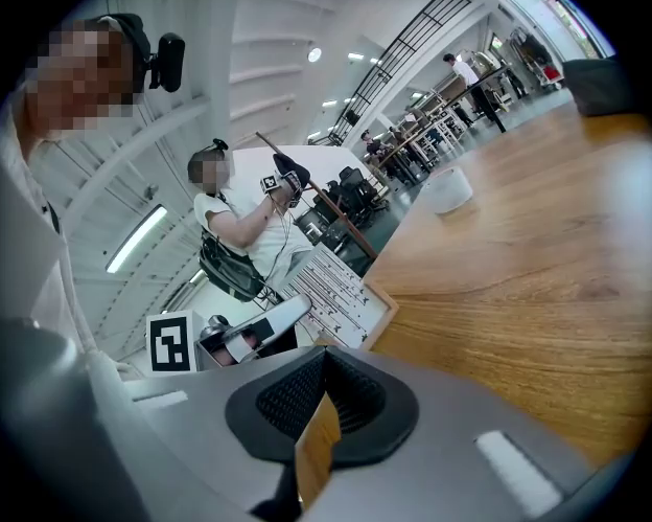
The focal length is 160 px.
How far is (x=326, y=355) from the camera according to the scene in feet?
0.308

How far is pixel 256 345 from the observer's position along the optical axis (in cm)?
14.5

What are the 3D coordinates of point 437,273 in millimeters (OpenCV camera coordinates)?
(158, 17, 198)

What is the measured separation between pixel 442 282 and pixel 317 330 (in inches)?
6.93

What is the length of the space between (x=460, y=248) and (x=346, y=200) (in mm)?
2722

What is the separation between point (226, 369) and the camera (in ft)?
0.209

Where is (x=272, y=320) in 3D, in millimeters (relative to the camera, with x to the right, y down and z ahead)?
(-58, 64, 158)

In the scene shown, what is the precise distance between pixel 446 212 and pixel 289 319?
372 mm

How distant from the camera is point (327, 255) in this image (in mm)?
215

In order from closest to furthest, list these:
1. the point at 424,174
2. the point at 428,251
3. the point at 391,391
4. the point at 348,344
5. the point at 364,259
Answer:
the point at 391,391 < the point at 348,344 < the point at 428,251 < the point at 364,259 < the point at 424,174

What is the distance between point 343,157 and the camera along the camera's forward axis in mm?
3873

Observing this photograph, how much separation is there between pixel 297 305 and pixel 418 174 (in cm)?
380.8

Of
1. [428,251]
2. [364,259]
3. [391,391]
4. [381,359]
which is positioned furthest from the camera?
[364,259]

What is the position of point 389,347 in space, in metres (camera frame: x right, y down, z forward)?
(0.077, 0.105, 0.170)

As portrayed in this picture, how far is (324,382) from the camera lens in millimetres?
93

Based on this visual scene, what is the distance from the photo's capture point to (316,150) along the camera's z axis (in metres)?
3.588

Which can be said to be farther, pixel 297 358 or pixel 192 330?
pixel 192 330

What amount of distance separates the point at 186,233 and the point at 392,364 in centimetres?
385.3

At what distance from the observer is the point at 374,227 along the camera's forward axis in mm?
2438

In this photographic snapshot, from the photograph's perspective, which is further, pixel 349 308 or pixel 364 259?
pixel 364 259

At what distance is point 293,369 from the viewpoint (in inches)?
2.77

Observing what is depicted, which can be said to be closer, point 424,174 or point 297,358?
point 297,358

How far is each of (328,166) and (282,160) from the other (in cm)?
309.7
